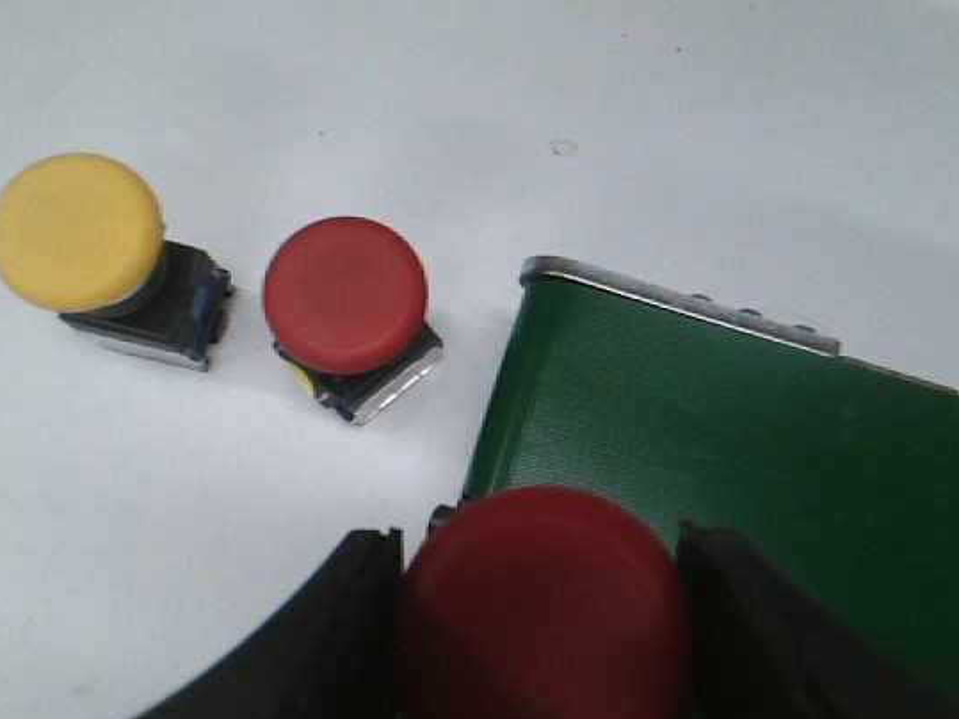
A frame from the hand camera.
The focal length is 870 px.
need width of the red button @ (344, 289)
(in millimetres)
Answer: 38 millimetres
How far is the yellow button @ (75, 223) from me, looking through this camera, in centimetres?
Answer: 20.2 centimetres
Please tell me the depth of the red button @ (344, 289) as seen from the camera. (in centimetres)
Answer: 20.6 centimetres
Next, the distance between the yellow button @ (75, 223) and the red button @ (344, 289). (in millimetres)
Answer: 62 millimetres
